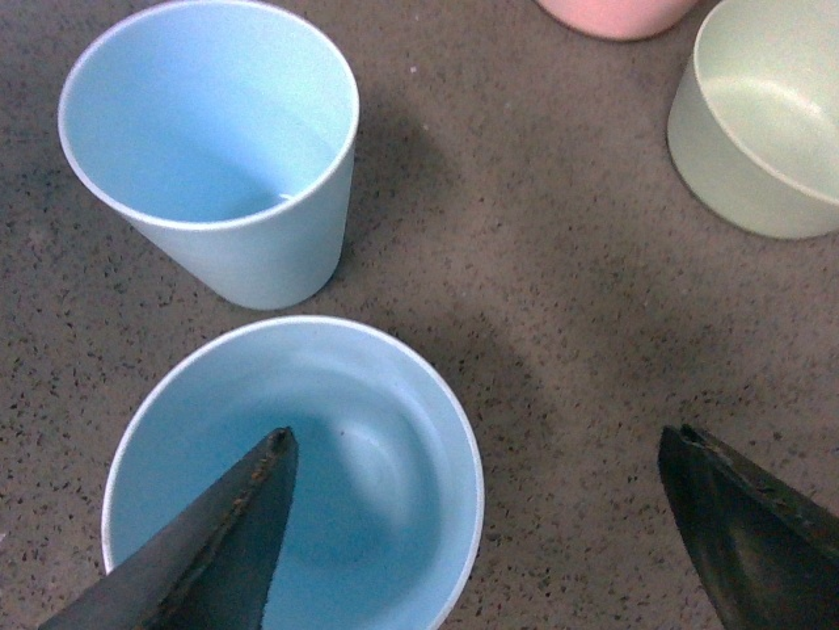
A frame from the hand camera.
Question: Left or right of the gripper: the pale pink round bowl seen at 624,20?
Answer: right

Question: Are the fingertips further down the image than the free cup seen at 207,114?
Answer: yes

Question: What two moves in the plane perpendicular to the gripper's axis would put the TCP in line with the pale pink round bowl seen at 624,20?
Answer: right by 94 mm, then up by 70 mm

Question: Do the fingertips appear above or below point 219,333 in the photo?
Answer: below

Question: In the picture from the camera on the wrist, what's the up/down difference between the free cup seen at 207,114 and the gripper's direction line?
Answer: up by 42 mm

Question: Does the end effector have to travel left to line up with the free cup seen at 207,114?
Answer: yes

